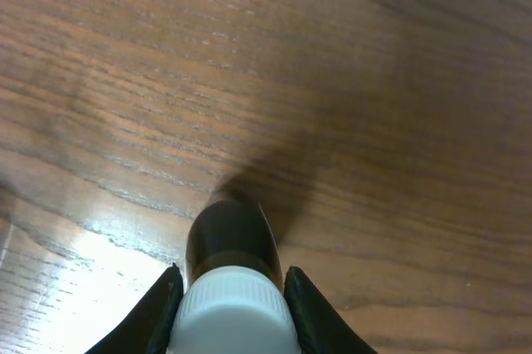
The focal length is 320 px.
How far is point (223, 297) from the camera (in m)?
0.068
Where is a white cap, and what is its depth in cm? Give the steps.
Pixel: (233, 319)
Edge pixels: (178, 309), (288, 309)
Size in the image = 288 − 178 = 110 px
Real size ≈ 2.5 cm
Distance from the camera = focal length × real size / size in the image = 320 × 2.5 / 110 = 7.3 cm
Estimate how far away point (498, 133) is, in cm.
17.6
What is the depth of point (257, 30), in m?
0.173
